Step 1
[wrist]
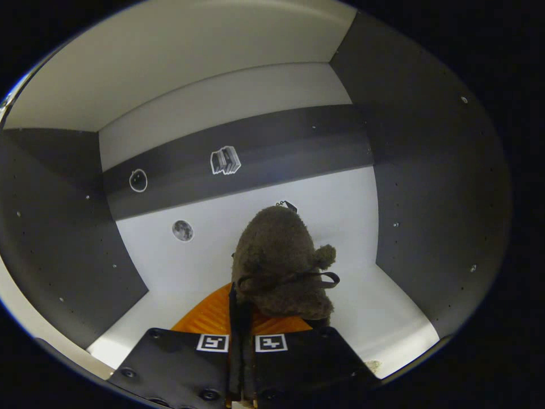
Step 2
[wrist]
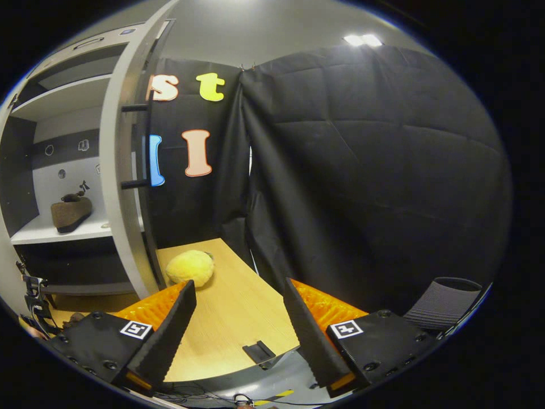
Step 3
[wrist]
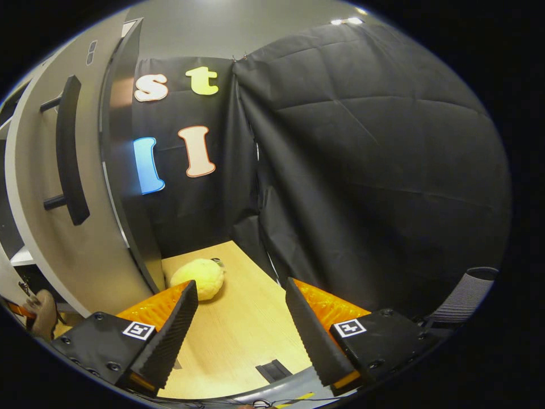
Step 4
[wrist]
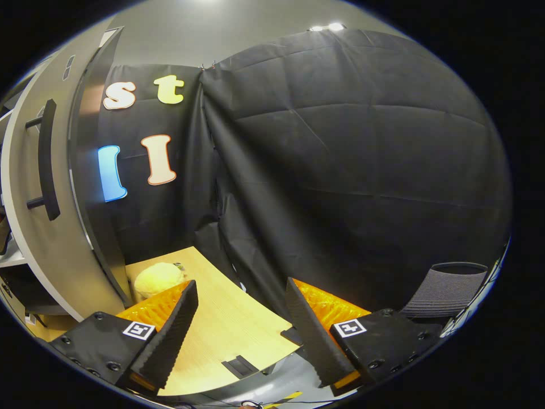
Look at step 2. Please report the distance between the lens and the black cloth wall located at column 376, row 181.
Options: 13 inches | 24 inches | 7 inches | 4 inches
24 inches
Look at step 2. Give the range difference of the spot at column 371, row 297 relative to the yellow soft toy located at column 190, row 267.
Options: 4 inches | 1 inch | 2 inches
4 inches
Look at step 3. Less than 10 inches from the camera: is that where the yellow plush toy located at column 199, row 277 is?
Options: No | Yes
No
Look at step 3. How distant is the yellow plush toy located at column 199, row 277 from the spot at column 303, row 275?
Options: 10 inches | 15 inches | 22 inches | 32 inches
22 inches
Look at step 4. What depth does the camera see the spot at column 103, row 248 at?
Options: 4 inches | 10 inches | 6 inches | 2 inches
10 inches
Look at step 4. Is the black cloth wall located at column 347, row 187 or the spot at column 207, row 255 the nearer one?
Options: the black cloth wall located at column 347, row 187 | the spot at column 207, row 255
the black cloth wall located at column 347, row 187
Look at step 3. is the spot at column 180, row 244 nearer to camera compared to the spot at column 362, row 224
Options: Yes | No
No
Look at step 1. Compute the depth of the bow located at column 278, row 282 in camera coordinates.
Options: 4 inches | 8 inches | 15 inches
4 inches
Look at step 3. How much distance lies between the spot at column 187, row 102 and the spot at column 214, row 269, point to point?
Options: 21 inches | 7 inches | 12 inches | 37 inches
37 inches
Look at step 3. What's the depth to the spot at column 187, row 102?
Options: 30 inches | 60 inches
30 inches
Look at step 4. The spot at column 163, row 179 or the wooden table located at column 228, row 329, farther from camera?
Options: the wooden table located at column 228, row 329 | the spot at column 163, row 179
the spot at column 163, row 179
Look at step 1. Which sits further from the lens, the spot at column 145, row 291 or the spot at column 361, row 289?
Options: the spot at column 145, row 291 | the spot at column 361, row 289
the spot at column 145, row 291
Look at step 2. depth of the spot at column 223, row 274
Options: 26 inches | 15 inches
26 inches
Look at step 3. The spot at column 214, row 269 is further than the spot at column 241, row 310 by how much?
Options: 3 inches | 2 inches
3 inches
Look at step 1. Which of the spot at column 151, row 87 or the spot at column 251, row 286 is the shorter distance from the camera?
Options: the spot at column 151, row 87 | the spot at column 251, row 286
the spot at column 251, row 286
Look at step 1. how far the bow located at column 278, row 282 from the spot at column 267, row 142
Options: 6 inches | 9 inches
9 inches
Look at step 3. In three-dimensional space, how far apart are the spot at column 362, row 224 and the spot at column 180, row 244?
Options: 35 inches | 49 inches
35 inches
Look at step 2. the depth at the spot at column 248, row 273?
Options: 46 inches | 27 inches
27 inches
